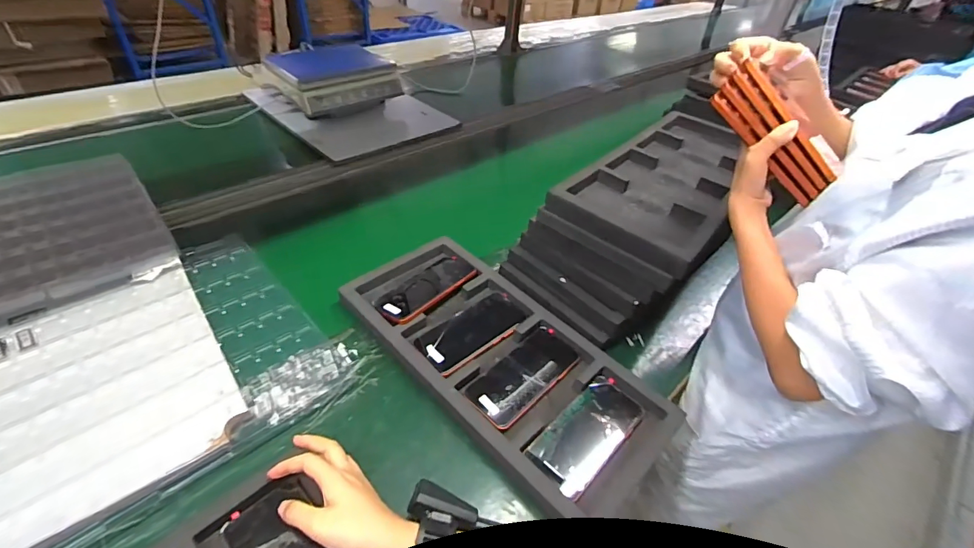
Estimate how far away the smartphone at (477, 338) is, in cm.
66.1
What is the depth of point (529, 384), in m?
0.611
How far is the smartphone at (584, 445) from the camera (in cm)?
55.7
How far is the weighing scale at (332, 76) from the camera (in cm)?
127.4
